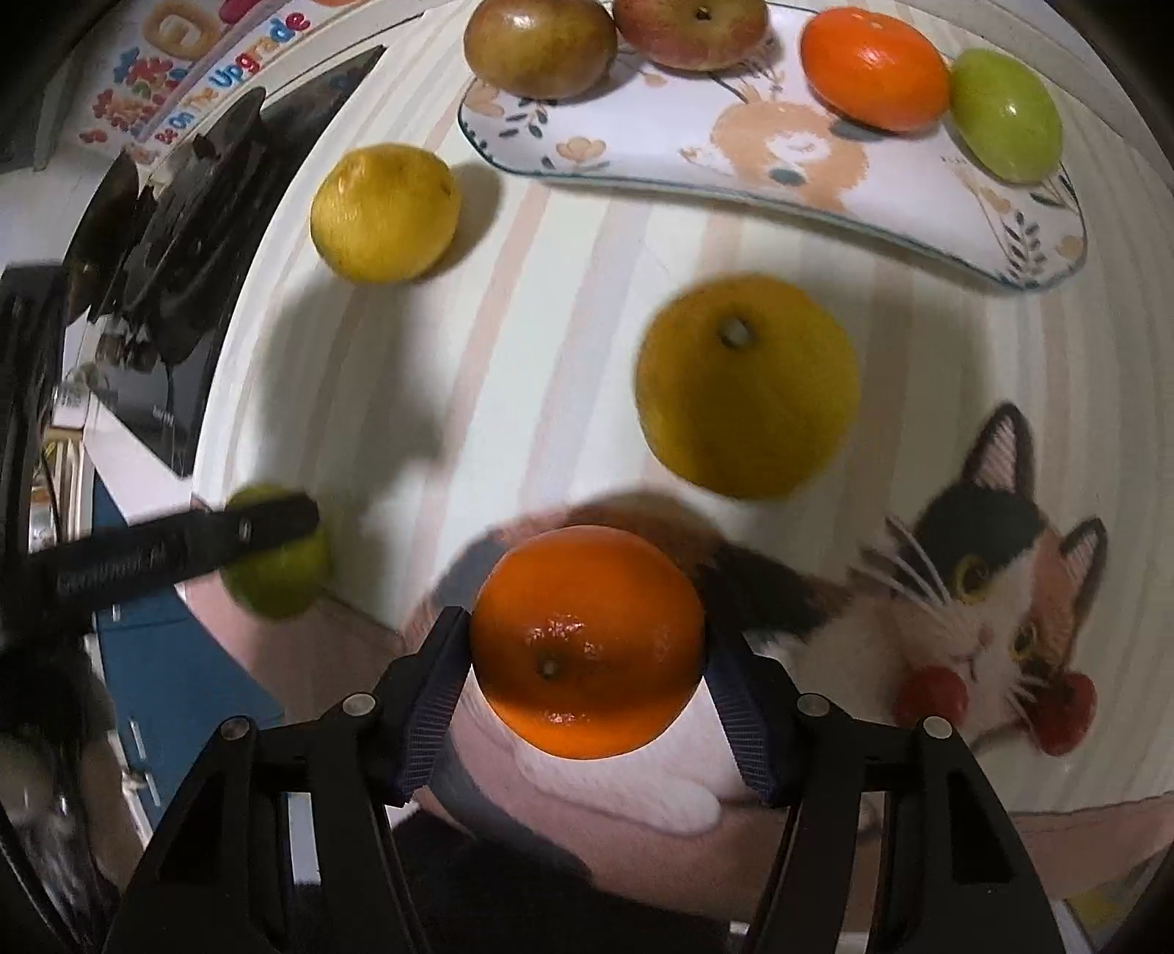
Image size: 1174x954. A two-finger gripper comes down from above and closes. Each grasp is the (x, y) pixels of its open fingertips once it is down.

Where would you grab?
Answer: [[598, 367], [889, 431]]

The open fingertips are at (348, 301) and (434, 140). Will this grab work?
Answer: Yes

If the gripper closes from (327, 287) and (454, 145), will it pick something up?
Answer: Yes

